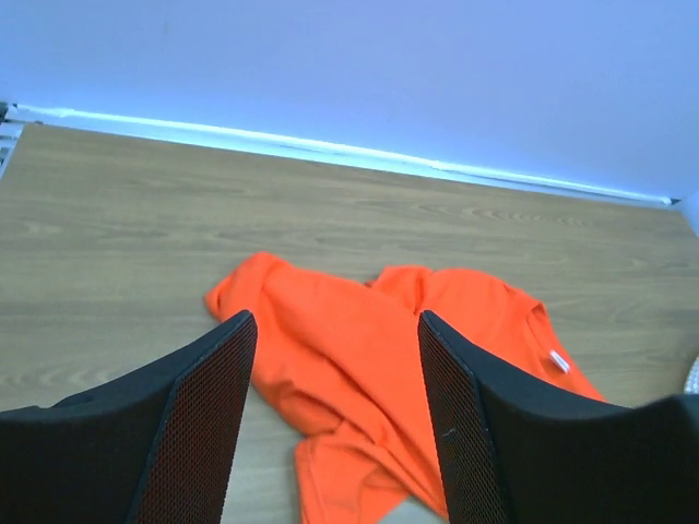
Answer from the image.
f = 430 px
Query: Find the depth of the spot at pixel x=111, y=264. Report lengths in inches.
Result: 17.6 inches
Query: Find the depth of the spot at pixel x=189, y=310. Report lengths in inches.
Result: 17.5 inches
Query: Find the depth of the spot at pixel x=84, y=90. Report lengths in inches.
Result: 20.9 inches
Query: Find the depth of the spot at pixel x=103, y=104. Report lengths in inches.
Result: 21.6 inches
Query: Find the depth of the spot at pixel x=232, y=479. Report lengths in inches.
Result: 14.7 inches
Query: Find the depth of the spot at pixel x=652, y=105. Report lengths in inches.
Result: 25.6 inches
